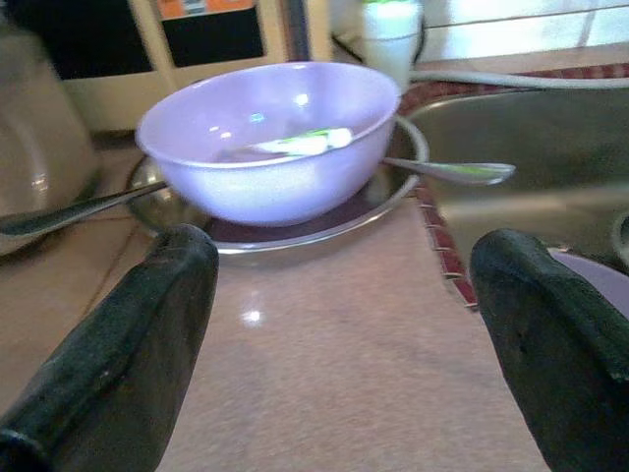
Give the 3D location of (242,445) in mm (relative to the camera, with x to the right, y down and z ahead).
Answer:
(-28, 77, 145)

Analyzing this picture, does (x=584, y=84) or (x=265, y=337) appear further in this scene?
(x=584, y=84)

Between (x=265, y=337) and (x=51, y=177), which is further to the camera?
(x=51, y=177)

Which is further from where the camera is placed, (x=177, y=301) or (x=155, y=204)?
(x=155, y=204)

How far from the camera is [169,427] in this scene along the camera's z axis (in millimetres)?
71

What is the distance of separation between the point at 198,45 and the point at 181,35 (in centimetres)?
1.3

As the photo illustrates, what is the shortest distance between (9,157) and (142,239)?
8.2 centimetres

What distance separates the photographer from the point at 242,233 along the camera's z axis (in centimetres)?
22.7

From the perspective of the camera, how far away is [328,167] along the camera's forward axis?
18.5 cm

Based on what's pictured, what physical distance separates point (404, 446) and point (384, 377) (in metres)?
0.028

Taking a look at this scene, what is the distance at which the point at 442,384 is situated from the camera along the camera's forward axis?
0.155m

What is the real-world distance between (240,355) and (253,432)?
36 mm

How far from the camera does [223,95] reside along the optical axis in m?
0.268

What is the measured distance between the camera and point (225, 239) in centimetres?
22.6

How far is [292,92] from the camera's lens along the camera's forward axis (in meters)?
0.277

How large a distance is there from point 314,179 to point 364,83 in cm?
9.8

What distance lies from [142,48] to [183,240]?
260 millimetres

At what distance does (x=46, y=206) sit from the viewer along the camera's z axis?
0.238 metres

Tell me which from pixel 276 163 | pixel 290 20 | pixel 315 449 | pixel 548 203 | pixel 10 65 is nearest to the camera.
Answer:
pixel 315 449

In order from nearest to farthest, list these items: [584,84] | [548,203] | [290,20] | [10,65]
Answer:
[10,65] < [290,20] < [584,84] < [548,203]

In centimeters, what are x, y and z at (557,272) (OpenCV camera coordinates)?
(4.6, 0.7, 7.5)

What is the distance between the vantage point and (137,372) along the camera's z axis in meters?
0.059

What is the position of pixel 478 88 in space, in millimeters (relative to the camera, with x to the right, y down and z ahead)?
(158, -145, 388)
